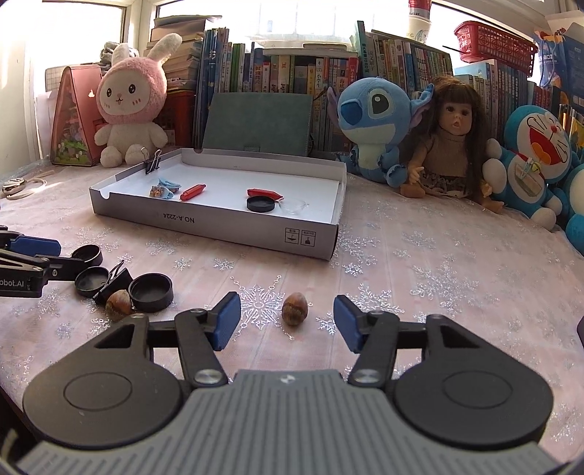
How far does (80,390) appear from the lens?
0.133ft

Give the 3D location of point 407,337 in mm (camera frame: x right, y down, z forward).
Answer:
(40, 35, 80)

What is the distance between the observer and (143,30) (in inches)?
26.39

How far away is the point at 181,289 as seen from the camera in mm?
196

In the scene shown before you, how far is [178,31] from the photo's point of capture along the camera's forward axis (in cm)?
49.5

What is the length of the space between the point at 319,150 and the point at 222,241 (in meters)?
0.41

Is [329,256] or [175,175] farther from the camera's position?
[175,175]

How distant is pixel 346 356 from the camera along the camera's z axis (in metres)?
0.16

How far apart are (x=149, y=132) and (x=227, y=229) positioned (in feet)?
1.33

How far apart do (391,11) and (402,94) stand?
0.46 meters

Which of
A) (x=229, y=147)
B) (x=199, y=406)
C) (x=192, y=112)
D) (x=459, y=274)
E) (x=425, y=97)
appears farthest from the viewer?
(x=192, y=112)

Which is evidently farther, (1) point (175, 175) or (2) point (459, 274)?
(1) point (175, 175)

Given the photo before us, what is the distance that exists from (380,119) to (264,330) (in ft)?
1.21

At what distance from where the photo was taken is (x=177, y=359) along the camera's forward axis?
0.458ft

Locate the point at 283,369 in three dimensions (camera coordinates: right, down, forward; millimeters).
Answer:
(-3, 80, 144)

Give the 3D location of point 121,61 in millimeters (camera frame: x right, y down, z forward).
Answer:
(-346, -354, 402)

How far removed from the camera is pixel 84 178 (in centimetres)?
40.3

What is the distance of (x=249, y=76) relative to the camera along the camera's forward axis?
1.757ft

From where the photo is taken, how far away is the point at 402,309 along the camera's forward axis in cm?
19.3

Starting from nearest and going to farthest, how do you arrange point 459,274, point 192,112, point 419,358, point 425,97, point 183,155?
point 419,358 → point 459,274 → point 425,97 → point 183,155 → point 192,112

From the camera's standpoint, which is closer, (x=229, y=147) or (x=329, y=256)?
(x=329, y=256)

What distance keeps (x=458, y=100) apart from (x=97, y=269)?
0.55 meters
